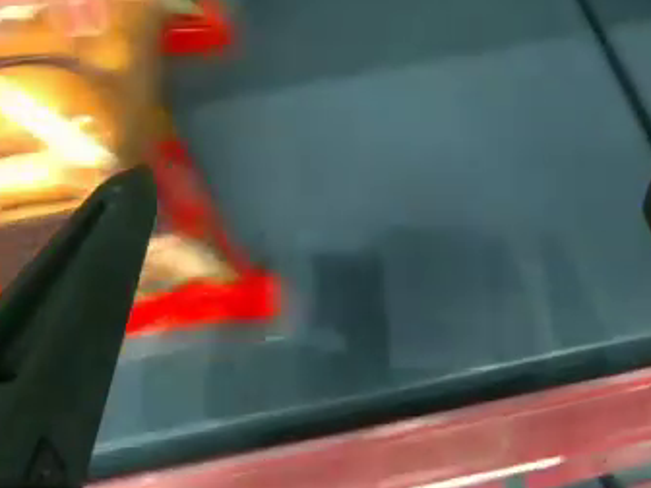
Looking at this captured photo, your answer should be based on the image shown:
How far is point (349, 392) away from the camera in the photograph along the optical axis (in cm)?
21.0

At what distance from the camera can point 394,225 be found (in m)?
0.235

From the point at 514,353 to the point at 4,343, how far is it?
165 mm

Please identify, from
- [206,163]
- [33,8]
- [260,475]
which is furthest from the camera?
[206,163]

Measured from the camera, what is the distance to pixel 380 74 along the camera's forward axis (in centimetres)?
26.8

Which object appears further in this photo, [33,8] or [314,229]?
[314,229]

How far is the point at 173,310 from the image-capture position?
21.7 centimetres

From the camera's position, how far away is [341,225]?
23.7 cm

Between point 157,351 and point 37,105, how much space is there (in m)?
0.088

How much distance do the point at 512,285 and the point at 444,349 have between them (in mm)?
34

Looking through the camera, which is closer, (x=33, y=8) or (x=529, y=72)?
(x=33, y=8)

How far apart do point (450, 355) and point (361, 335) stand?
3.1 cm

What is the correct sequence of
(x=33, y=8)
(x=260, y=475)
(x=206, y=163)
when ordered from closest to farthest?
(x=33, y=8) < (x=260, y=475) < (x=206, y=163)

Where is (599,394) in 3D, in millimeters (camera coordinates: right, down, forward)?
(93, 51, 209)

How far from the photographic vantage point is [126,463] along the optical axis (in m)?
0.208

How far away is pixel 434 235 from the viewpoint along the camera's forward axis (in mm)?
232

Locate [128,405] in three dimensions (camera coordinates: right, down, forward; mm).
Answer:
(-63, 53, 213)

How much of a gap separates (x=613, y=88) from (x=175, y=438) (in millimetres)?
217

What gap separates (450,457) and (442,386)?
0.032 meters

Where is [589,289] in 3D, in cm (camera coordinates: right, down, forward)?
(9.4, 1.6, 21.8)

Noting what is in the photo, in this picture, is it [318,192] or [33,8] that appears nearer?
[33,8]

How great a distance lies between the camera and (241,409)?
210 millimetres

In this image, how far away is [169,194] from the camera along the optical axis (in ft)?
0.673
